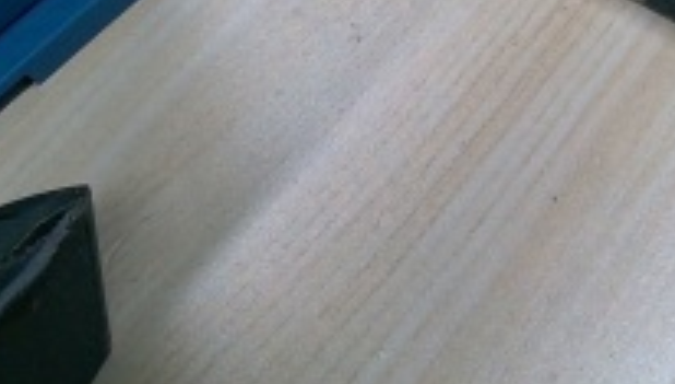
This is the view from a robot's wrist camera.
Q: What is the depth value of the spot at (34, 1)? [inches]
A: Close to 4.7 inches.
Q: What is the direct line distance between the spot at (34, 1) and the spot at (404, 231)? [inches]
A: Somewhere around 2.8 inches.
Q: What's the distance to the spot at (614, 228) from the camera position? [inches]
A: It's about 3.9 inches away.
